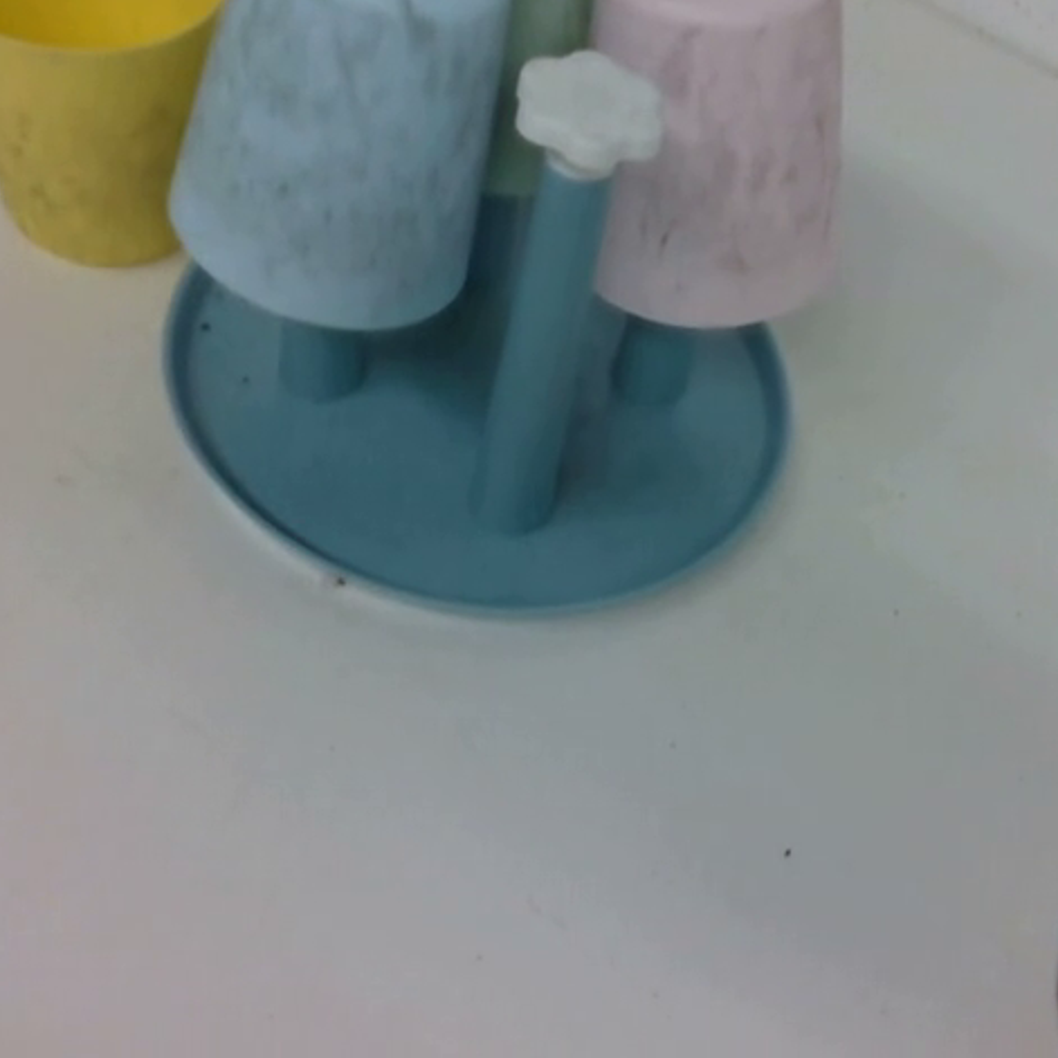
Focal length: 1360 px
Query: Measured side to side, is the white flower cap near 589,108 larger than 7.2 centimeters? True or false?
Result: False.
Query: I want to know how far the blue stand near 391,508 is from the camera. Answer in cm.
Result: 38.3
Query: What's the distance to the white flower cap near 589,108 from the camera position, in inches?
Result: 11.1
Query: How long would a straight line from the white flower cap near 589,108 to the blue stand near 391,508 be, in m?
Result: 0.141
